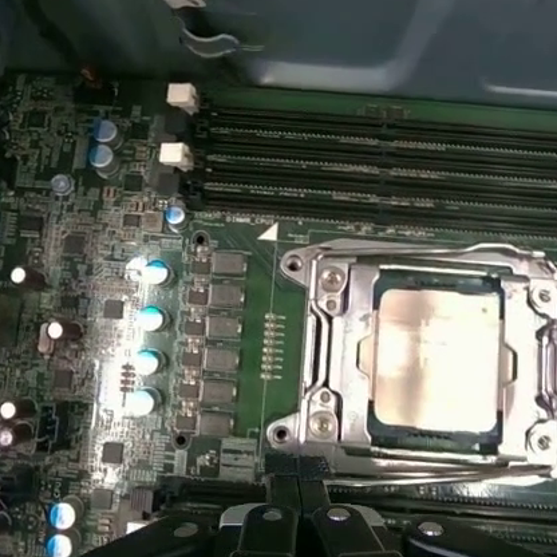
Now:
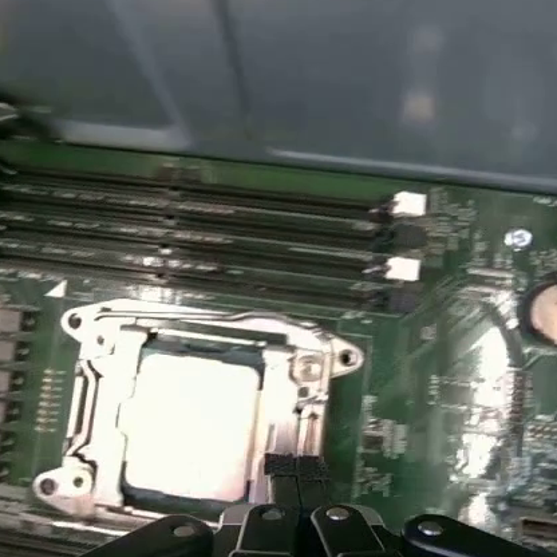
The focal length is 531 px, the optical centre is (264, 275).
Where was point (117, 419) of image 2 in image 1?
[357, 358]
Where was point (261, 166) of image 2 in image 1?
[467, 105]
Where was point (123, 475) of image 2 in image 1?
[371, 415]
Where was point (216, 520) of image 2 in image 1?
[471, 452]
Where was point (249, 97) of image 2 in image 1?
[527, 15]
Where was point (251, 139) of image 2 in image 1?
[475, 73]
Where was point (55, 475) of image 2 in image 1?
[290, 422]
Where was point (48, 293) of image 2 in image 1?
[261, 237]
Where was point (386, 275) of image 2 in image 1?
out of view
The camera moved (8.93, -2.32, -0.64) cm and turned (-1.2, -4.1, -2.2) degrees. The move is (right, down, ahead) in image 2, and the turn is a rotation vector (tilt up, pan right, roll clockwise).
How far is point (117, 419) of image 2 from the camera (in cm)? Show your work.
Match in image 1: (357, 358)
Lens distortion: small
With the camera's turn undone = (357, 358) rotated by (1.2, 4.1, 2.2) degrees = (393, 352)
Parallax in x = 393 - 117 = 276 px
Pixels from centre = 393 - 264 = 129 px
Depth = (focal length * move right - pixels from centre * move ahead) / parallax = (531 * 8.93 - 129 * (-0.64)) / 276 = (4741.83 - (-82.56)) / 276 = 4824.39 / 276 = 17.5 cm
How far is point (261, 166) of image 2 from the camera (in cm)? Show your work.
Match in image 1: (467, 105)
Lens distortion: small
With the camera's turn undone = (467, 105) rotated by (1.2, 4.1, 2.2) degrees = (520, 96)
Parallax in x = 520 - 261 = 259 px
Pixels from centre = 520 - 264 = 256 px
Depth = (focal length * move right - pixels from centre * move ahead) / parallax = (531 * 8.93 - 256 * (-0.64)) / 259 = (4741.83 - (-163.84)) / 259 = 4905.67 / 259 = 18.9 cm
